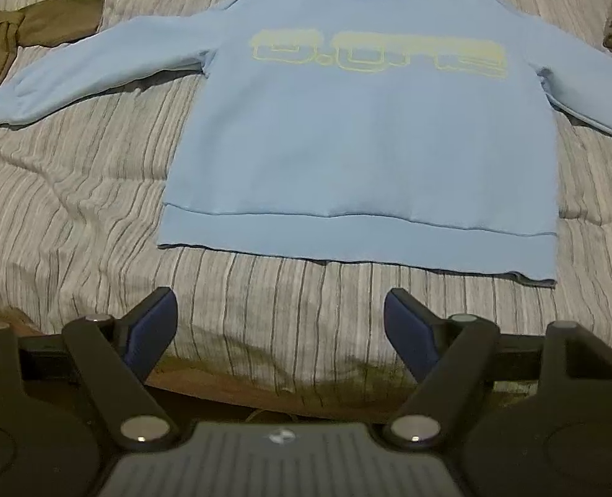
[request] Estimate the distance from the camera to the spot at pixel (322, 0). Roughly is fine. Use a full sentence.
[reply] The depth at the spot at pixel (322, 0) is 623 millimeters.
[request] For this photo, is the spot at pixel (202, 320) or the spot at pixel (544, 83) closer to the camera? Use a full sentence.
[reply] Between the spot at pixel (202, 320) and the spot at pixel (544, 83), the one more in the foreground is the spot at pixel (202, 320).
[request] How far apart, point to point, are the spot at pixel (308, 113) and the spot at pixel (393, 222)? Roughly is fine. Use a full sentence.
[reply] The spot at pixel (393, 222) lies at a distance from the spot at pixel (308, 113) of about 168 millimeters.
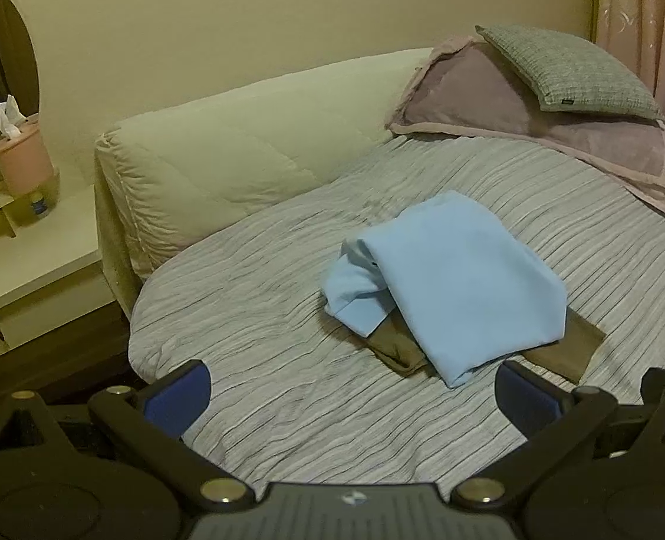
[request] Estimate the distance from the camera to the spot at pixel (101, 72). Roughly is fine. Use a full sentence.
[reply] The depth at the spot at pixel (101, 72) is 817 millimeters.
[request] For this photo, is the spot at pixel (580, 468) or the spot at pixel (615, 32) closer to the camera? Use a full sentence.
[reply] Between the spot at pixel (580, 468) and the spot at pixel (615, 32), the one more in the foreground is the spot at pixel (580, 468).
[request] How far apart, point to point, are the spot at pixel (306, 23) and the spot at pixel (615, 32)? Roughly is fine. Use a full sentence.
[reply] The spot at pixel (615, 32) lies at a distance from the spot at pixel (306, 23) of about 1032 millimeters.
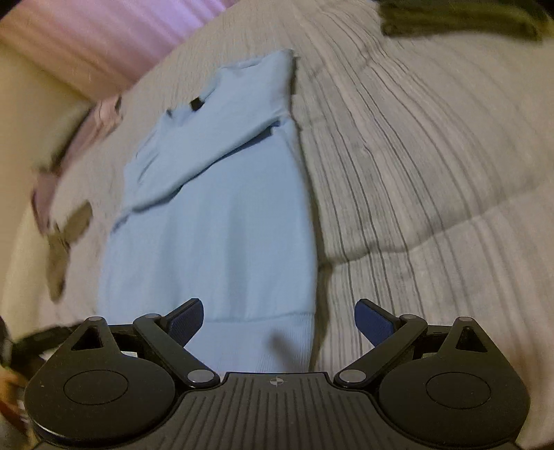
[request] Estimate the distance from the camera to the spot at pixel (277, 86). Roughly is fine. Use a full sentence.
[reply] The depth at the spot at pixel (277, 86) is 305 millimeters.
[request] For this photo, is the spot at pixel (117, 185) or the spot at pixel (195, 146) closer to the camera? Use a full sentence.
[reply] Between the spot at pixel (117, 185) and the spot at pixel (195, 146), the one more in the foreground is the spot at pixel (195, 146).
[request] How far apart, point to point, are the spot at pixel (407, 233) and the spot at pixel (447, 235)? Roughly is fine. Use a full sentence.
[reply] The spot at pixel (447, 235) lies at a distance from the spot at pixel (407, 233) of about 31 millimeters.
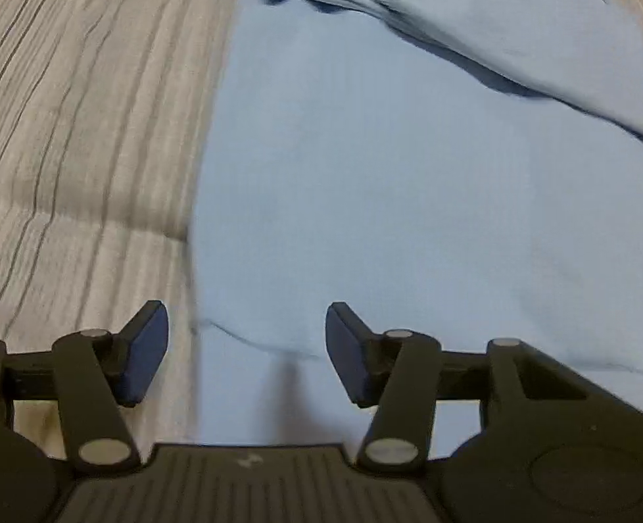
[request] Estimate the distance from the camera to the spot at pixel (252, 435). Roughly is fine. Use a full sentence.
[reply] The depth at the spot at pixel (252, 435) is 176 millimeters.
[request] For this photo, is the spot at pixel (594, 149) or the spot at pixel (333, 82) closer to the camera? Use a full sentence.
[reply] Between the spot at pixel (594, 149) and the spot at pixel (333, 82), the one more in the foreground is the spot at pixel (333, 82).
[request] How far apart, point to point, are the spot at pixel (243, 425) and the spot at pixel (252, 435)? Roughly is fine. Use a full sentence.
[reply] The spot at pixel (252, 435) lies at a distance from the spot at pixel (243, 425) of about 5 millimeters.
